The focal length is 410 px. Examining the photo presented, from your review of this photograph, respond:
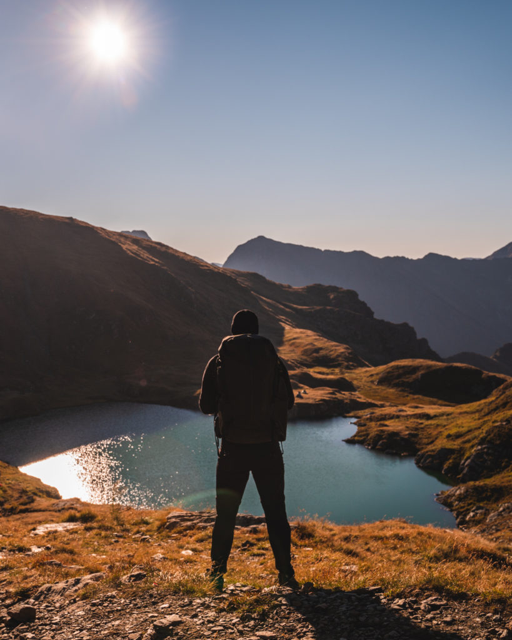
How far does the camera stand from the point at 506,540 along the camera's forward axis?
26.3m

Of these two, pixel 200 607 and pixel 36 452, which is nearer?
pixel 200 607

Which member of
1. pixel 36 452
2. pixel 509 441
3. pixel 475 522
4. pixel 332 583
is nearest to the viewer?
pixel 332 583

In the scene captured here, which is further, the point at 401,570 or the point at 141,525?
the point at 141,525

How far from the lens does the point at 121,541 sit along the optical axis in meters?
15.0

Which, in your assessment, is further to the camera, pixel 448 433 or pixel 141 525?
pixel 448 433

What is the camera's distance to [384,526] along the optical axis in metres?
17.3

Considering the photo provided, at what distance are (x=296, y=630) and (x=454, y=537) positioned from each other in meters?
8.62

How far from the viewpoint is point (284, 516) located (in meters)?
7.11

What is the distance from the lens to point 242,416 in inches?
268

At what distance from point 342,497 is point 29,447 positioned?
4389 centimetres

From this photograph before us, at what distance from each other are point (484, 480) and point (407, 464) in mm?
16556

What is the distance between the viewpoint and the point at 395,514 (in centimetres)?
4191

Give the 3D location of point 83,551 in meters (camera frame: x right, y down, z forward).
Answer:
(-5.21, 6.99, 12.52)

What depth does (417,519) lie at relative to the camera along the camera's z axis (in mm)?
41094

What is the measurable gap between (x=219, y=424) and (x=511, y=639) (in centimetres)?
459

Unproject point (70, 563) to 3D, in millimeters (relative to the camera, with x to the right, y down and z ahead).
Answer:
(-4507, 5911, 10070)

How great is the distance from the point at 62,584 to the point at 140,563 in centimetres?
194

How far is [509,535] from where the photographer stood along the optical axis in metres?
28.4

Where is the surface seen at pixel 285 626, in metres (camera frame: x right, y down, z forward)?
(0.37, 3.87, 5.23)

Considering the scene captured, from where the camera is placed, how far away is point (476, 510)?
39375mm

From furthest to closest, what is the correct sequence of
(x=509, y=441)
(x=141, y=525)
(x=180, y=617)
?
(x=509, y=441), (x=141, y=525), (x=180, y=617)

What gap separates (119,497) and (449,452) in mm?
44223
